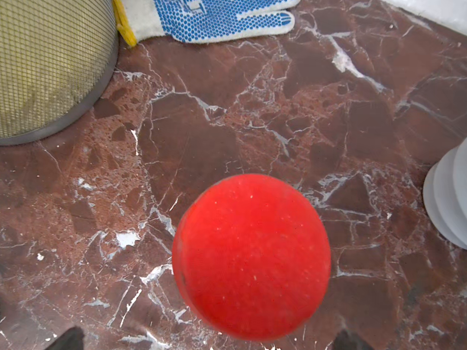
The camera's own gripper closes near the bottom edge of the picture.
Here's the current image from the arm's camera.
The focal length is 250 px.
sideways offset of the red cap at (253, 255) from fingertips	Right by 2 centimeters.
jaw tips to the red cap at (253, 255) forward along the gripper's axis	2 centimeters.
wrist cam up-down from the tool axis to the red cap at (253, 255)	Up by 2 centimeters.
